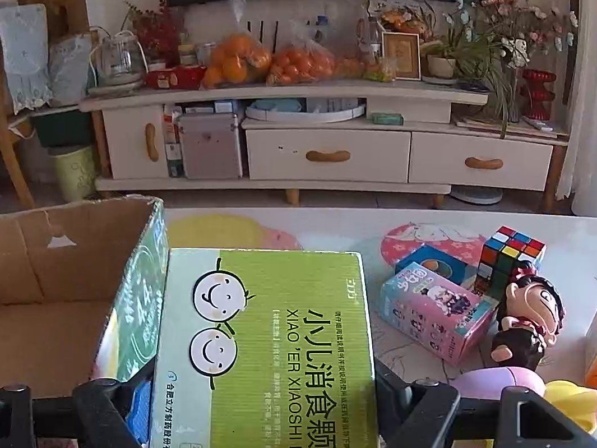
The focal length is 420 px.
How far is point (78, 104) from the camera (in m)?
1.437
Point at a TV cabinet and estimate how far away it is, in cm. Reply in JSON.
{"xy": [316, 153], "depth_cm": 128.5}
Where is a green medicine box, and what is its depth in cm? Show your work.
Position in the image: (266, 355)
Opposite edges: (158, 362), (373, 370)
Apparent span = √((373 - 158)² + (370 - 362)²) = 215 px
Actual span ≈ 5.8 cm
Distance = focal length × actual span / apparent span = 420 × 5.8 / 215 = 11.3 cm
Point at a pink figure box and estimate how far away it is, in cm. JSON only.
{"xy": [434, 315], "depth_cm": 27.9}
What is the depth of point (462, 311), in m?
0.274
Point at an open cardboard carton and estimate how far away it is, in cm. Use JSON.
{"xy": [8, 299], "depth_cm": 36.0}
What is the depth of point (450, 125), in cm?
121.2
